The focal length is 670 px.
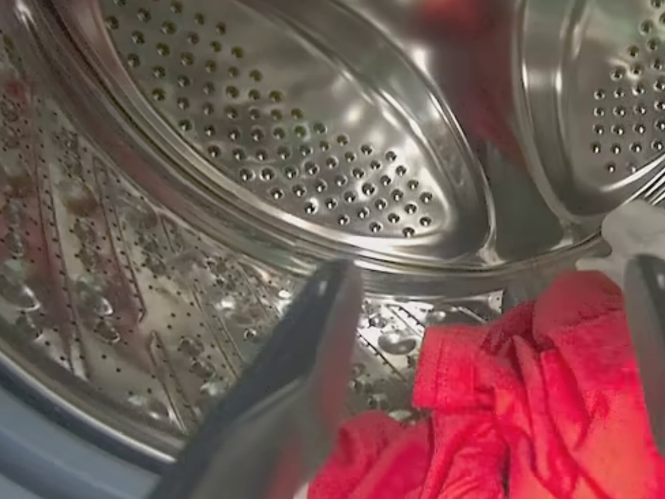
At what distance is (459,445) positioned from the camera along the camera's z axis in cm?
23.4

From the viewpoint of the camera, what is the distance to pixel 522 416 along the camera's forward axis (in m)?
0.221

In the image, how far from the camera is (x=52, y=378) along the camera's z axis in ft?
0.879

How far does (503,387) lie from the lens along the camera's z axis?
231mm

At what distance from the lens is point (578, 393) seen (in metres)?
0.210

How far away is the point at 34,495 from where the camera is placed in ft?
0.769

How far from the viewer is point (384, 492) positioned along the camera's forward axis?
232 millimetres

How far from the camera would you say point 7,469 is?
0.771 ft
